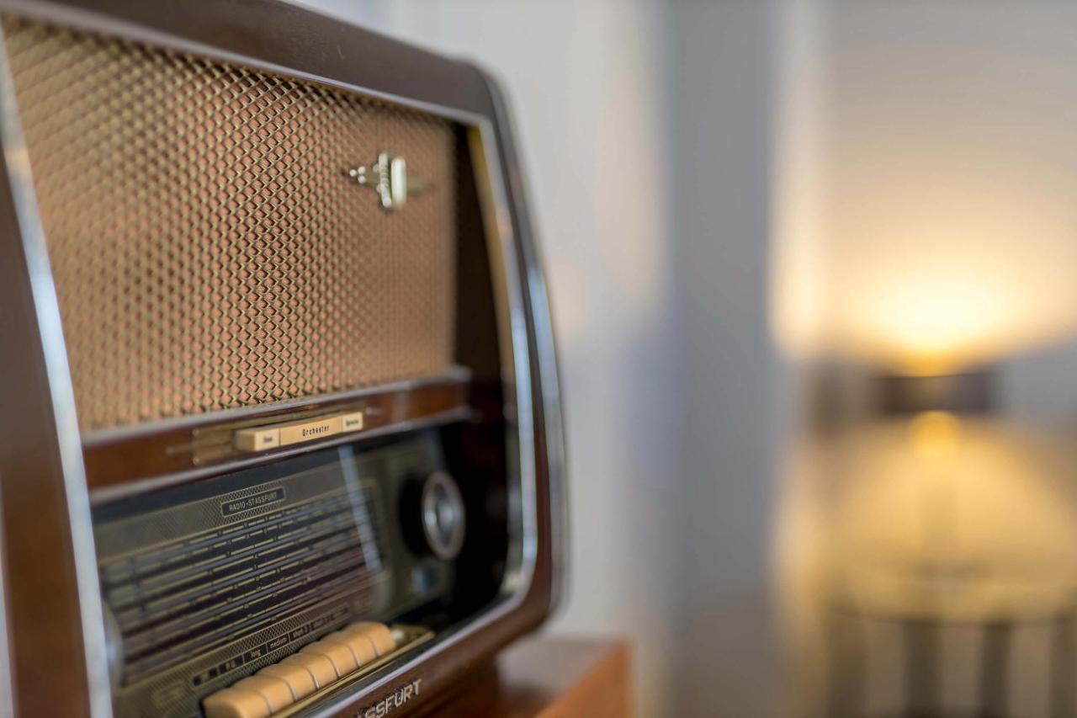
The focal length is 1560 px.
At full length, the round knob at pixel column 443, row 515 measures close to 5.5 cm.
The camera sees the metal ornament on grille at pixel column 389, row 180 at a depth of 89.2 cm.
